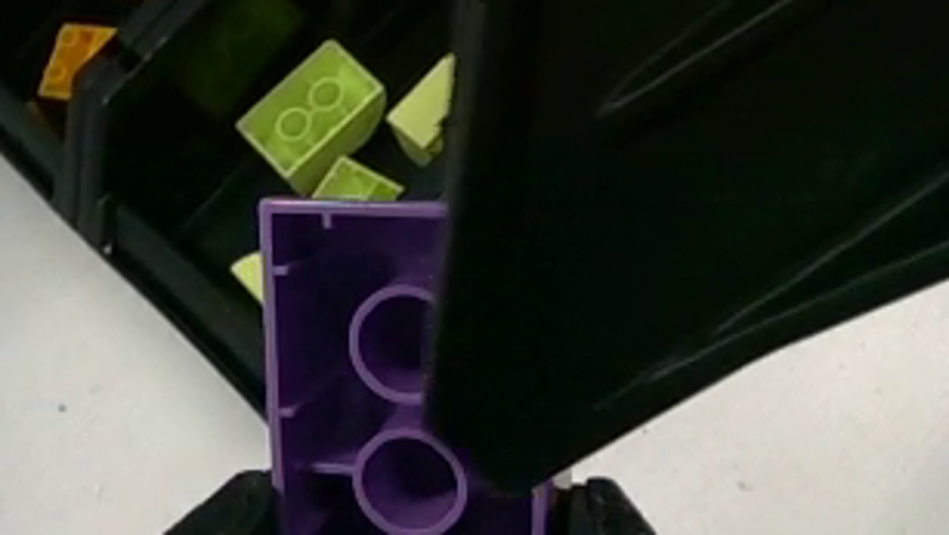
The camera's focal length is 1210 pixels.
**Question:** For the green brick at column 323, row 109, is its width over 3 cm?
a. No
b. Yes
**Answer:** b

**Question:** Give the depth of the green brick at column 323, row 109 relative to the camera.
a. 372.0 cm
b. 181.8 cm
c. 88.8 cm
d. 43.4 cm
**Answer:** d

